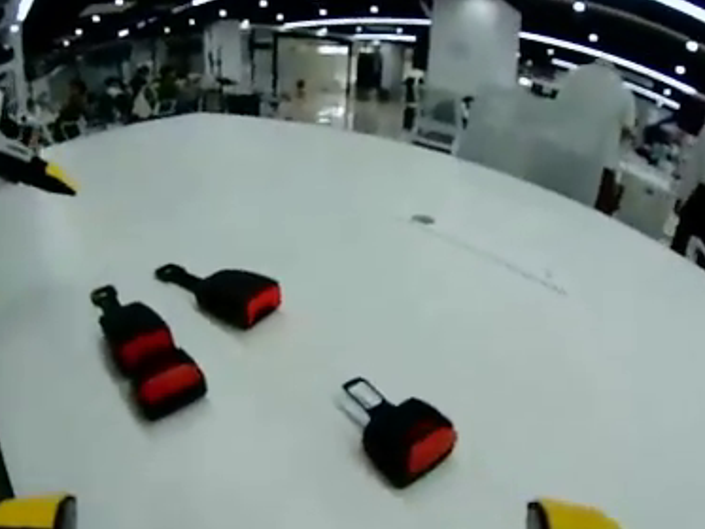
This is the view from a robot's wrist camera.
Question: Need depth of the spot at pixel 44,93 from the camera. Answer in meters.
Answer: Roughly 4.283 m from the viewpoint.

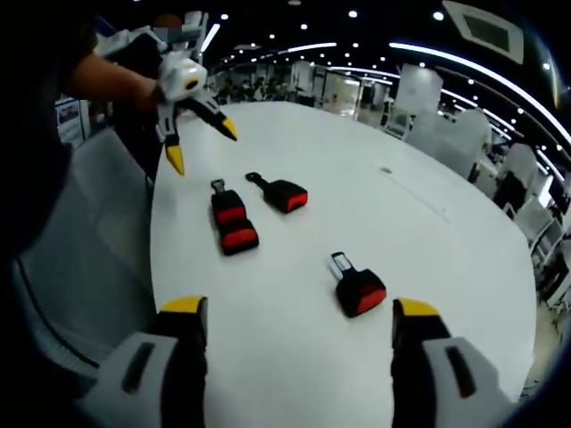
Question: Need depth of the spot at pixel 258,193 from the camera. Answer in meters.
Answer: Roughly 0.356 m from the viewpoint.

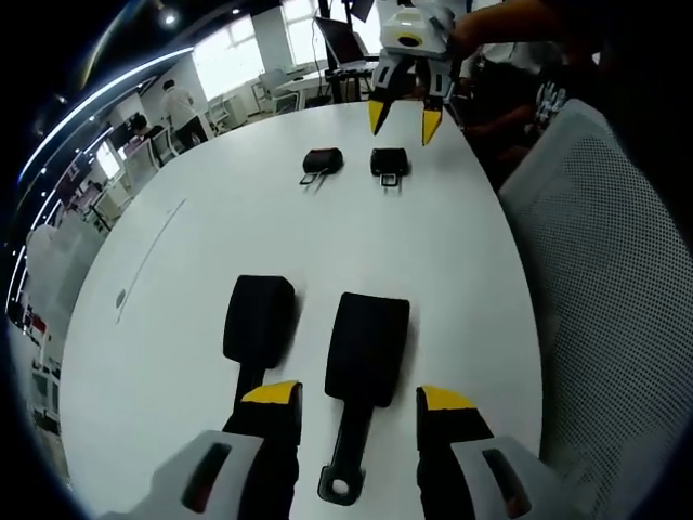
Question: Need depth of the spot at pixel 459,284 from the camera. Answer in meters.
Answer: Roughly 0.188 m from the viewpoint.

